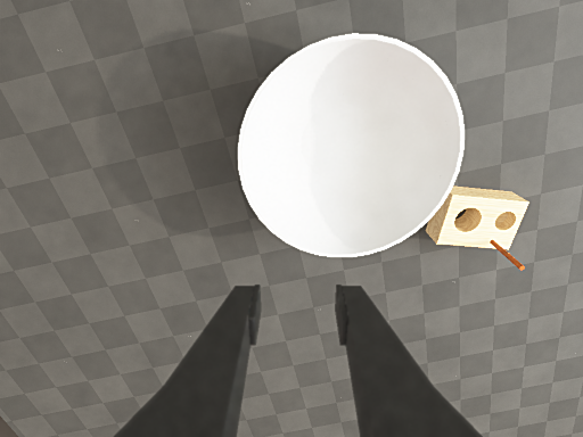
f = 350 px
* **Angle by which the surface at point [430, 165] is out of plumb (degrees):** 29 degrees
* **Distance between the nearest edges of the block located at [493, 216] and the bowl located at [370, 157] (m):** 0.033 m
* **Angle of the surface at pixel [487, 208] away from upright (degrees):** 90 degrees
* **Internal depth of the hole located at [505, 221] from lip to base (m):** 0.013 m
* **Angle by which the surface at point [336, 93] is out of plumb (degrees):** 77 degrees
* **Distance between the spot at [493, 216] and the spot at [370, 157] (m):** 0.130 m
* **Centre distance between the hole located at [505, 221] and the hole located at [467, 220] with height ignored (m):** 0.037 m
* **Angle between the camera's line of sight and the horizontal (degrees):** 64 degrees
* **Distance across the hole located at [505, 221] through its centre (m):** 0.020 m
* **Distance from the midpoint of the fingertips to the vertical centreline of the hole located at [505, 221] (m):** 0.227 m
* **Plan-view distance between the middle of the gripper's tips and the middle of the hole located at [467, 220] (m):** 0.191 m
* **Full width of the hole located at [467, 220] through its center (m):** 0.026 m
